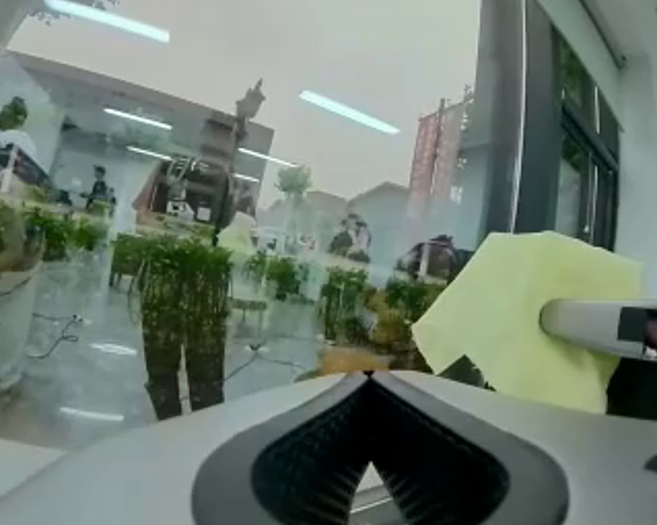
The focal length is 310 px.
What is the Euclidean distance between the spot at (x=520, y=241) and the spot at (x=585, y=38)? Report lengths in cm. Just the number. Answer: 156.0
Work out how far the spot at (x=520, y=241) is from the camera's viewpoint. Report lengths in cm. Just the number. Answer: 19.8
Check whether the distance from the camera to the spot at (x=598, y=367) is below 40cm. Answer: yes
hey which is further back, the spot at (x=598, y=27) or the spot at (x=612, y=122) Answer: spot at (x=612, y=122)
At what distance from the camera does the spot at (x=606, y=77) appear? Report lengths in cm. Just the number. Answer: 103.9
